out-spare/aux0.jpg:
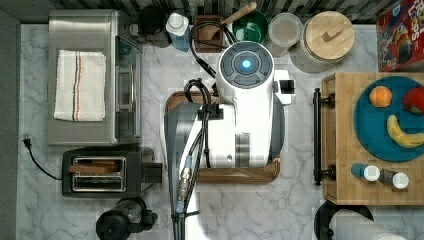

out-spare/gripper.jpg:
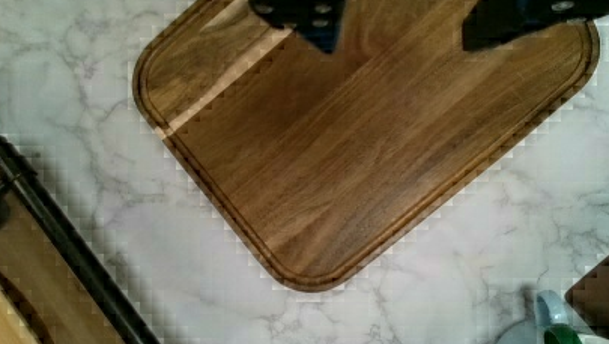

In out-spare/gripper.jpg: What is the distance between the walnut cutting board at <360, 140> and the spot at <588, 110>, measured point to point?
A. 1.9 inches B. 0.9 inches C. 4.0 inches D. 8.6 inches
D. 8.6 inches
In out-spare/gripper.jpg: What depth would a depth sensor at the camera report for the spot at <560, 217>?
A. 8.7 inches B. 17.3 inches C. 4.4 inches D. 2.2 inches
B. 17.3 inches
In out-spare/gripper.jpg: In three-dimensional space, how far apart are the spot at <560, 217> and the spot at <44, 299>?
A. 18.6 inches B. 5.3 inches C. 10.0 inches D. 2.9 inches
A. 18.6 inches
